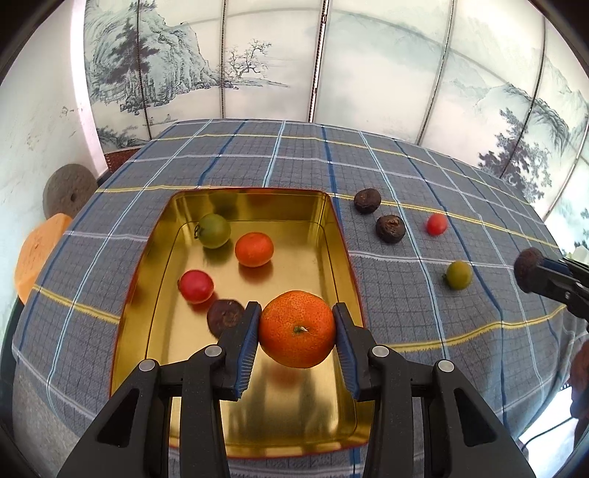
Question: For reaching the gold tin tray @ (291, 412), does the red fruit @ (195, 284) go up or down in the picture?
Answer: Down

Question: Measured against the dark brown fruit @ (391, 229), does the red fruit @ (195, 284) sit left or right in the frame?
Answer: Left

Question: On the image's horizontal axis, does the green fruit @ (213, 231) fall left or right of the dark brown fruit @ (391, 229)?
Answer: Left

